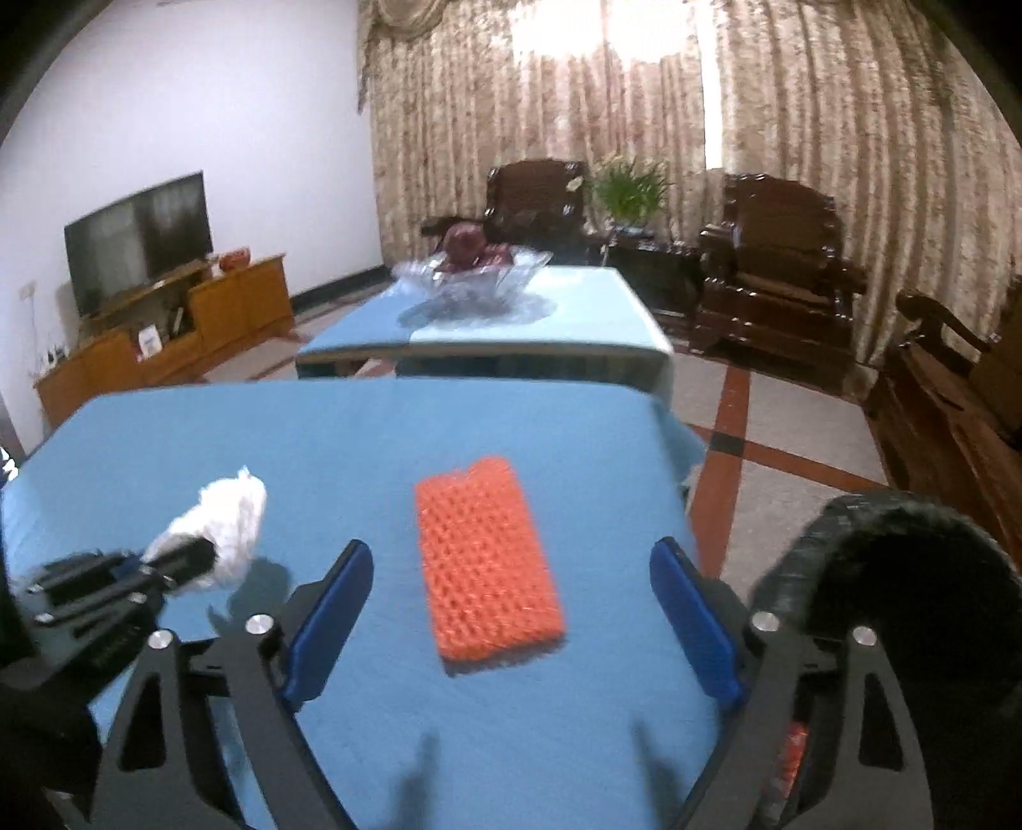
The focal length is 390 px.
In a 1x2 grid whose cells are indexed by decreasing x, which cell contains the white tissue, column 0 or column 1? Column 1.
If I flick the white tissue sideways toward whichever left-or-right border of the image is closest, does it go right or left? Left.
